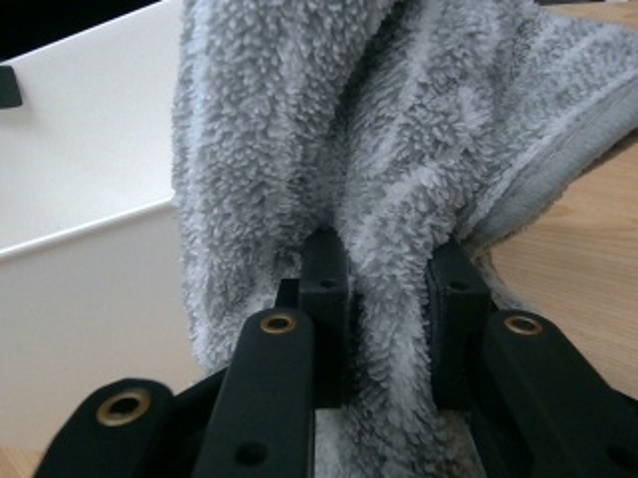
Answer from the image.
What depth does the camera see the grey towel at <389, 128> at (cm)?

about 8.7 cm

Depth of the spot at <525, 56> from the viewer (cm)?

about 9.2 cm

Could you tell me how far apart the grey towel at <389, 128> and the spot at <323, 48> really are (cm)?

about 2.0 cm

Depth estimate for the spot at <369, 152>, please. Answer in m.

about 0.089 m

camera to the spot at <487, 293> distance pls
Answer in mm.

about 74 mm

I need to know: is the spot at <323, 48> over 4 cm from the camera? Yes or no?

yes

